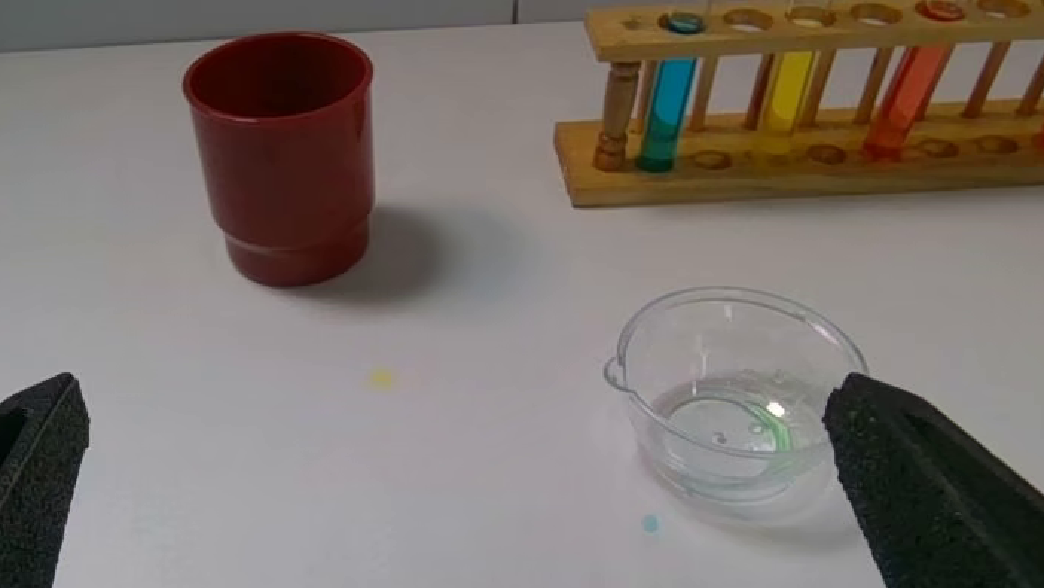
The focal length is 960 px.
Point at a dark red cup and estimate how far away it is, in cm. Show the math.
Location: (275, 85)
Edges: (277, 33), (280, 284)
Size in pixels = sqrt((280 - 277)**2 + (284 - 33)**2) = 251 px
Actual size ~ 11.5 cm
Depth = focal length * actual size / size in pixels = 960 * 11.5 / 251 = 44.0 cm
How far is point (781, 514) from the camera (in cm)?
34.8
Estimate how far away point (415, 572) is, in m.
0.337
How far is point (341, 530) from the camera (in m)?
0.351
